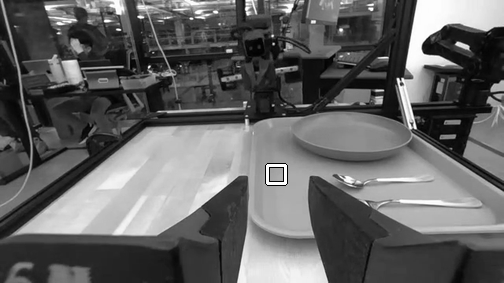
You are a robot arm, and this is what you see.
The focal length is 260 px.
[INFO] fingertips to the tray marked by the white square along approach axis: 0.323 m.
